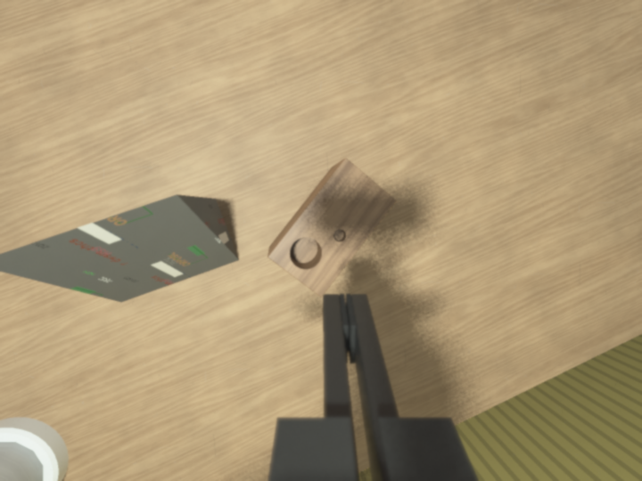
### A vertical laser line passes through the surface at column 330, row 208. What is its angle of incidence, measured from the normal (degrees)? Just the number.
0

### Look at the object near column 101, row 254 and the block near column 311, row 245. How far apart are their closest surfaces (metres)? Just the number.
0.033

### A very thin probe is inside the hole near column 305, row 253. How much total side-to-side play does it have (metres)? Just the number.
0.027

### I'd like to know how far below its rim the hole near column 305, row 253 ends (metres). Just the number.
0.034

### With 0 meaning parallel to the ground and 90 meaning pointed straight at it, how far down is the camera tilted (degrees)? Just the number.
81

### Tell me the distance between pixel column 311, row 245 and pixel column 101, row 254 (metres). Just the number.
0.164

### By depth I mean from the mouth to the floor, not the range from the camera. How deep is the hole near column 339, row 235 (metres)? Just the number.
0.012

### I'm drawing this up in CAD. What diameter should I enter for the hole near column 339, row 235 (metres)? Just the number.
0.011

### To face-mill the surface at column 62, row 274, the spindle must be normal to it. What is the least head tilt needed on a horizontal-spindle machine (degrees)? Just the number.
25

